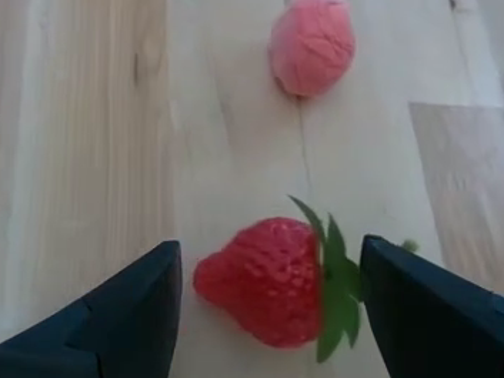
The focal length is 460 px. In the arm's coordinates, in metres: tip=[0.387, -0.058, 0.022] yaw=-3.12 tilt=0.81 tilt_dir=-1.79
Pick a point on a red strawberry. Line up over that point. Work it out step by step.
Red strawberry: pixel (267, 293)
Going straight down, the gripper lands at: (268, 259)
Gap right in the picture ≈ -0.001 m
Gap up in the picture ≈ -0.008 m
Picture right, in the arm's axes = (cos(yaw), sin(yaw)) = (cos(-3.12), sin(-3.12)) = (-1.000, -0.022)
Picture up, in the arm's axes = (-sin(yaw), cos(yaw)) = (0.022, -1.000)
Move = gap right × picture right + gap up × picture up = -0.001 × (-1.000, -0.022) + (-0.008) × (0.022, -1.000) = (0.001, 0.008) m
New position = tip + move = (0.387, -0.058) + (0.001, 0.008) = (0.388, -0.050) m
Length of the move = √(0.001² + 0.008²) = 0.008 m
Lined up already (within 0.02 m)? 0.008 < 0.02, so yes
